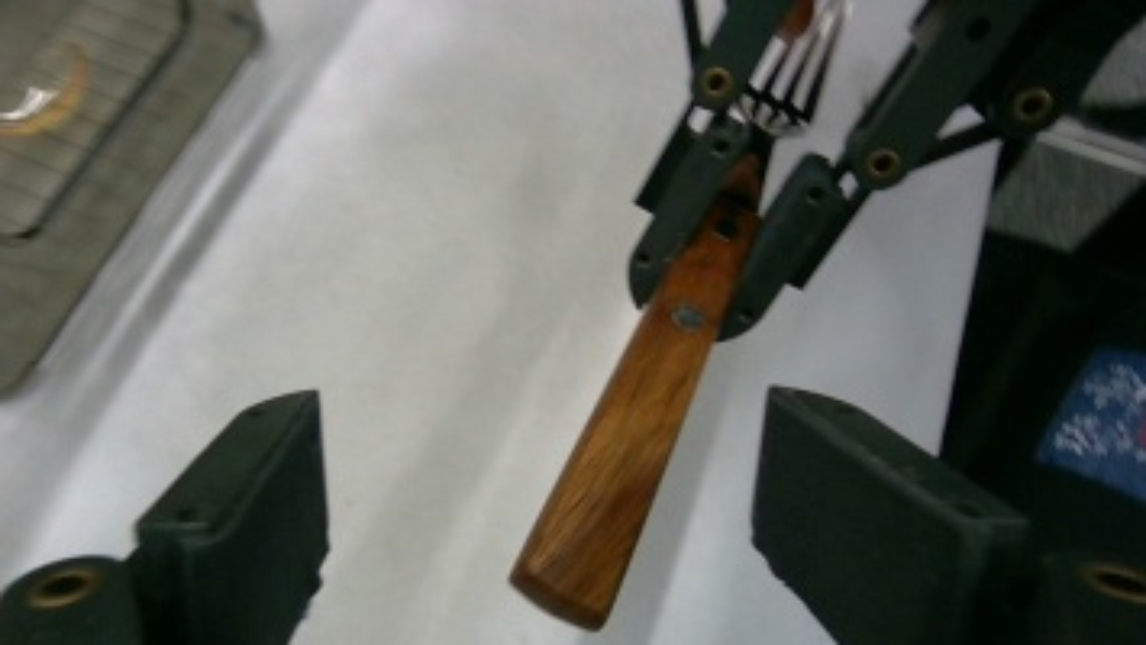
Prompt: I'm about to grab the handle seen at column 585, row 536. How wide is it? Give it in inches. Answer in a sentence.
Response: The estimated width of the handle seen at column 585, row 536 is 0.5 in.

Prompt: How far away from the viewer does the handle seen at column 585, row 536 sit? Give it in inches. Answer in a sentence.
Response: From the viewpoint of this photo, the handle seen at column 585, row 536 is 4.3 in away.

